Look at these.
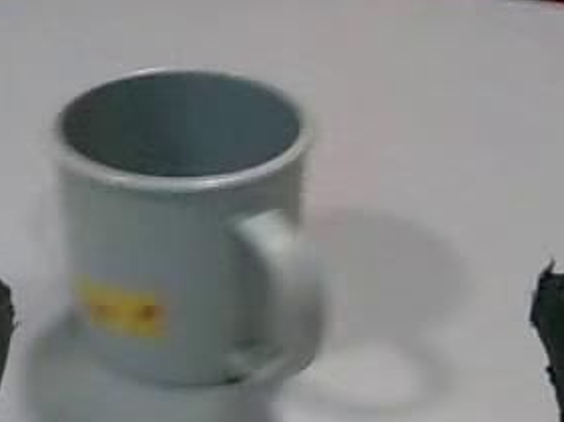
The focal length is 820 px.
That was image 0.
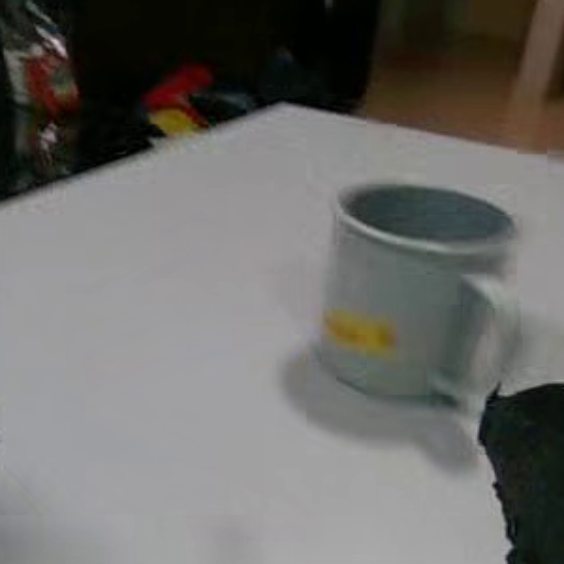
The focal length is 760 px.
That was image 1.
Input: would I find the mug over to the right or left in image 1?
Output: Right.
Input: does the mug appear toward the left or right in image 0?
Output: Left.
